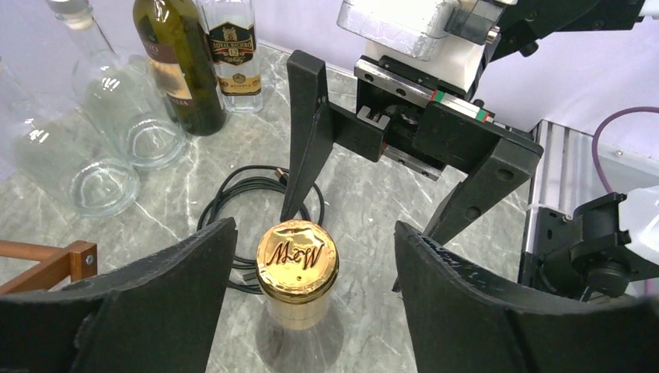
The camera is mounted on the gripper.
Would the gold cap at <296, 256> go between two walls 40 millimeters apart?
yes
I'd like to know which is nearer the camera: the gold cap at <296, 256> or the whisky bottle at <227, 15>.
The gold cap is closer.
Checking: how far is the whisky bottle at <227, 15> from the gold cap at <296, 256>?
Close to 0.398 meters.
